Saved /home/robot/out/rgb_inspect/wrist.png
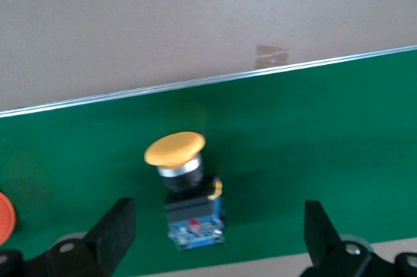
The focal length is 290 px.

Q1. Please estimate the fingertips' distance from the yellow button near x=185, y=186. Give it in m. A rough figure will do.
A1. 0.03

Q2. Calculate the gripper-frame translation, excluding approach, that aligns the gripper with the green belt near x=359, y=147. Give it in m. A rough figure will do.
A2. right by 0.10 / up by 0.02

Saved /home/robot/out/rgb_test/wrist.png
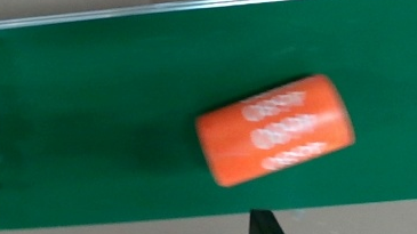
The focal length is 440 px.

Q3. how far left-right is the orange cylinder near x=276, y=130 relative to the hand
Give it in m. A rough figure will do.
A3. right by 0.08

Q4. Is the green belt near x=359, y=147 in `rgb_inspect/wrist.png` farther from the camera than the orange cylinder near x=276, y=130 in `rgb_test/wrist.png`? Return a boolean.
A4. False

